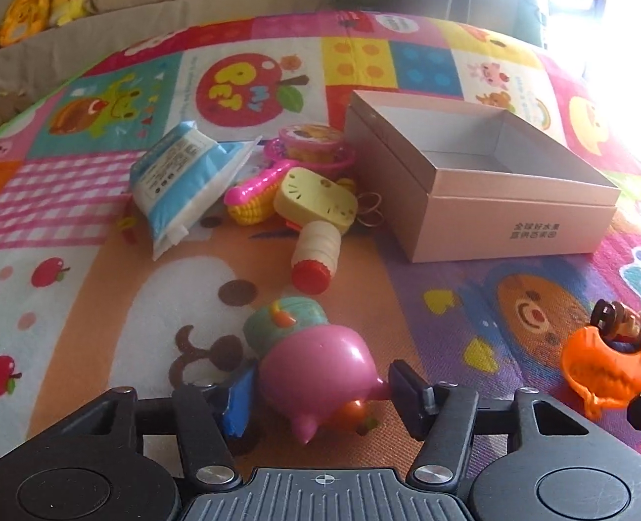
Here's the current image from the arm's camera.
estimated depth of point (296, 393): 12 centimeters
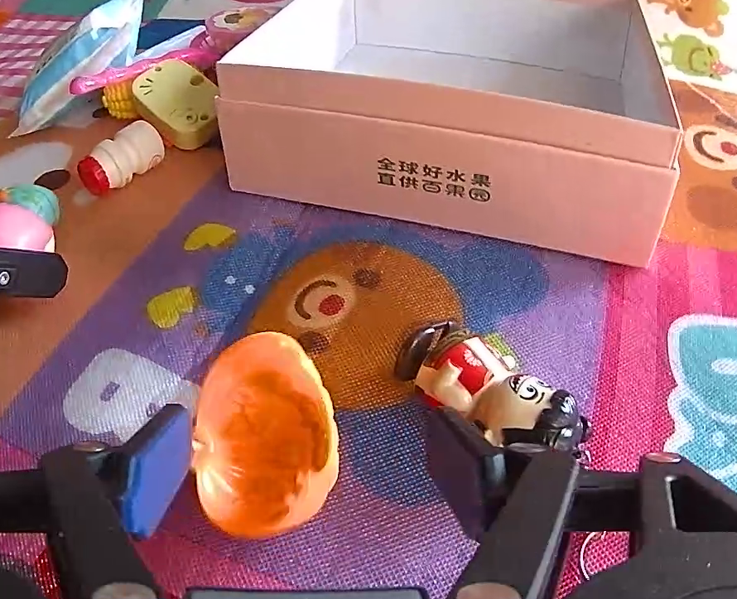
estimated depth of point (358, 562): 17 centimeters
